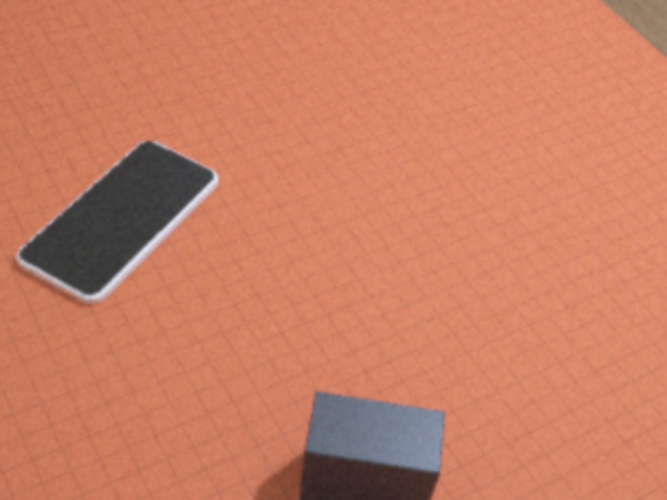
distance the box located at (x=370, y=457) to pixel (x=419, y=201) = 27 cm
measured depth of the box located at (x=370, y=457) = 47 cm
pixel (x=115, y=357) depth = 58 cm
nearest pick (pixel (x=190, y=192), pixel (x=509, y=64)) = Pixel (x=190, y=192)
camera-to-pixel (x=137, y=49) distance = 79 cm
